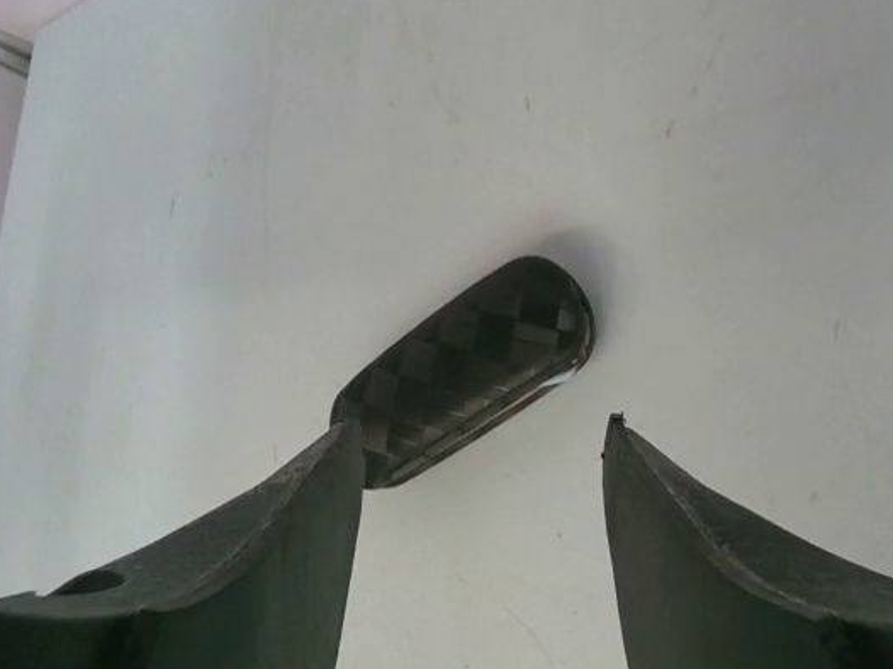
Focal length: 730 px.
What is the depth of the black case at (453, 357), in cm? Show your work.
True size ≈ 6.3 cm
Edge pixels: (427, 318), (498, 424)
Apparent size = sqrt((498 - 427)^2 + (424 - 318)^2) = 128 px
Distance = focal length * true size / apparent size = 730 * 6.3 / 128 = 35.9 cm
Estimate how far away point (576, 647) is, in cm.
33.0
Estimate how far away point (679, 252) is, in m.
0.34
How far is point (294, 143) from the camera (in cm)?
51.3
